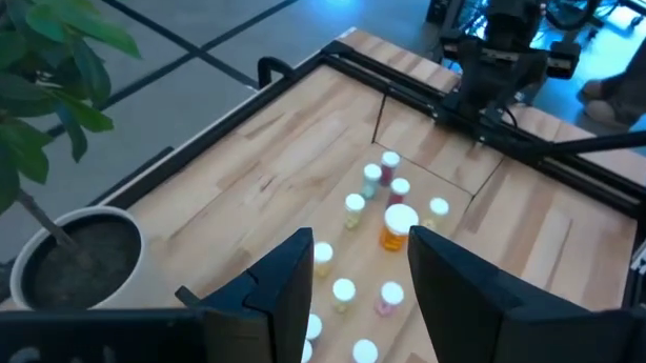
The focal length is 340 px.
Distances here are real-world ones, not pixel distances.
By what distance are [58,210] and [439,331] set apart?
1944 millimetres

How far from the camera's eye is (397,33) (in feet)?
8.248

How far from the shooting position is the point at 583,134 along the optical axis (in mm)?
728

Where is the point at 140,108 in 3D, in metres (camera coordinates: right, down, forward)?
(-1.046, -0.416, 1.964)

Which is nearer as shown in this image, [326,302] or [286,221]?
[326,302]

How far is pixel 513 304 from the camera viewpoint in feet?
0.193

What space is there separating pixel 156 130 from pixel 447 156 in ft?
5.483

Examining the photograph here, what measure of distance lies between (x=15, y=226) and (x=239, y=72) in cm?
139.0

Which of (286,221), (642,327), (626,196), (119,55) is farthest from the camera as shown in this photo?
(119,55)

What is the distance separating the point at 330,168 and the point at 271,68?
12.15 inches

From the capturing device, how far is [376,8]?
107.00 inches

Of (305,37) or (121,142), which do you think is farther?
(305,37)

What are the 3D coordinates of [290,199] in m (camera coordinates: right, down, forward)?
(-0.056, 0.032, 0.603)

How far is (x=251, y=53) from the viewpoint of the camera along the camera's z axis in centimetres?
229.9

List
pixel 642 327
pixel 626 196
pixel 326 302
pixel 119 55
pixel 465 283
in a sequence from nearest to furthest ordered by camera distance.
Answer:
pixel 642 327, pixel 465 283, pixel 326 302, pixel 626 196, pixel 119 55

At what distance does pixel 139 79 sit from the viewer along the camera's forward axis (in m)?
2.109

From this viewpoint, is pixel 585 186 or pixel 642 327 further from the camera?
pixel 585 186

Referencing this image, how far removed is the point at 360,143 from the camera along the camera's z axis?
69.0cm

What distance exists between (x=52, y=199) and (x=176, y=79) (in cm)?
95.2

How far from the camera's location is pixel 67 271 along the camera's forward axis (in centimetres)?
38.7

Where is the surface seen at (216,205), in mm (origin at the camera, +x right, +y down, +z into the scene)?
(-183, 42, 589)

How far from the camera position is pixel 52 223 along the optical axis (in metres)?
0.345

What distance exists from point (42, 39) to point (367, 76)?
2.217 feet
